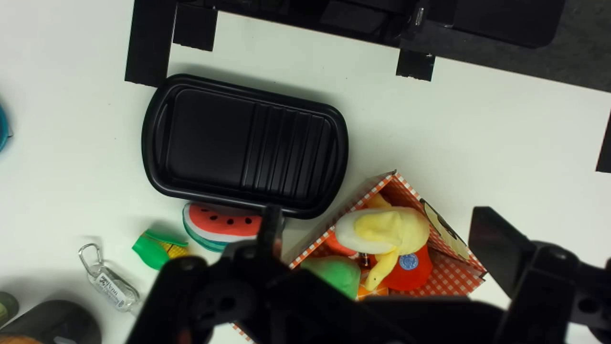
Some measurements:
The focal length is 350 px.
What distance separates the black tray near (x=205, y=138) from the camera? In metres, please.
0.455 m
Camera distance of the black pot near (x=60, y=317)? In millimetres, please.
440 mm
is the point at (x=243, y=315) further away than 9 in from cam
no
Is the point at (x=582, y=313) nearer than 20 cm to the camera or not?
yes
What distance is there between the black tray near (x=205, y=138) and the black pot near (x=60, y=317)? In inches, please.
11.4 in
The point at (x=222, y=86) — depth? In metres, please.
0.438 m
